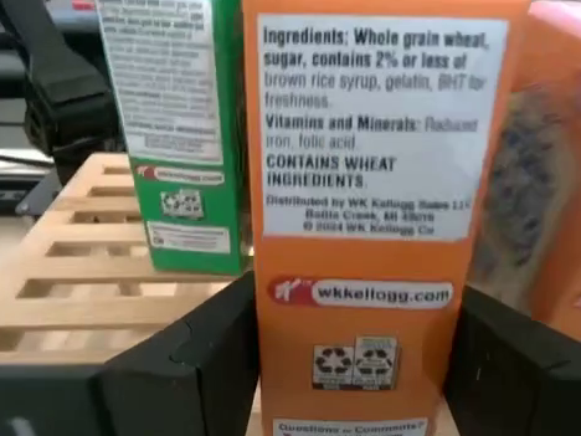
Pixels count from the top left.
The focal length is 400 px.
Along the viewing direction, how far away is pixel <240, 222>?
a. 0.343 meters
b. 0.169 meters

b

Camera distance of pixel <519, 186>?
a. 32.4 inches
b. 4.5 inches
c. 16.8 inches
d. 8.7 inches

b

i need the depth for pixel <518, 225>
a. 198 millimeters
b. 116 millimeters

b

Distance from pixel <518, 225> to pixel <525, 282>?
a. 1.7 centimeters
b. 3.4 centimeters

a

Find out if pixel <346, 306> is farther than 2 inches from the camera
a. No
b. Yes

b

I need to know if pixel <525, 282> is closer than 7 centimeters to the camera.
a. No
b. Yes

a

